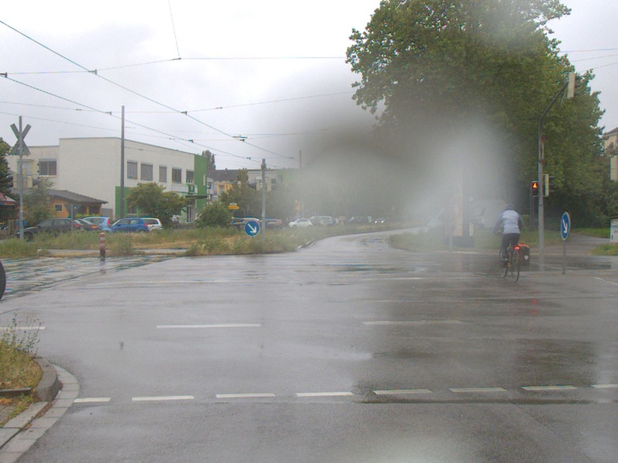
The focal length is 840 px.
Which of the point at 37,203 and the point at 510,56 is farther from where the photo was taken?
the point at 37,203

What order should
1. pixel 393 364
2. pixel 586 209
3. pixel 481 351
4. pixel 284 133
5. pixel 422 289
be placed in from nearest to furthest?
pixel 393 364 → pixel 481 351 → pixel 422 289 → pixel 284 133 → pixel 586 209

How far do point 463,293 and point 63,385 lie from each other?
1048 centimetres

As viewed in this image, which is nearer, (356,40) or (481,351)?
(481,351)

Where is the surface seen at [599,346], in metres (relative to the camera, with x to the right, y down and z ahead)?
(3.48, 1.31, 10.25)

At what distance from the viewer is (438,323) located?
12.0 metres

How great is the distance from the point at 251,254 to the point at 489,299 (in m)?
17.5

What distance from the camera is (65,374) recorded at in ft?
26.6

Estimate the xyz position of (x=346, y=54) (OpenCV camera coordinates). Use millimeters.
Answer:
(2290, -10435, 51777)

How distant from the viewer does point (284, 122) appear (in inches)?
1260

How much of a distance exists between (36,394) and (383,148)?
47671 millimetres

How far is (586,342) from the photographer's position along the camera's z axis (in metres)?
10.3

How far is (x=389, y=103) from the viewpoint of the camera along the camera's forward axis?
4709 centimetres

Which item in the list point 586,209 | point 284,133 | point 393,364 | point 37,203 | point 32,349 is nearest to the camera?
point 32,349

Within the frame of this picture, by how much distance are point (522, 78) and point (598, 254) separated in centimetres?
1494

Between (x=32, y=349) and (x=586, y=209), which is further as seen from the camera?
(x=586, y=209)

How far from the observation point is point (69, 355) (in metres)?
9.12

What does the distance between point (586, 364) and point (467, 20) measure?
128 feet

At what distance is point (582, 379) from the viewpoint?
8151 millimetres

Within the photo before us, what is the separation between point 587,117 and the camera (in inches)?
1869

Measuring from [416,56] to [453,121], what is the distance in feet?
23.0

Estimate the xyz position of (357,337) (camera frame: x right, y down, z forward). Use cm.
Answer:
(61, 126, 1057)

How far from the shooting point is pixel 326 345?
32.4ft
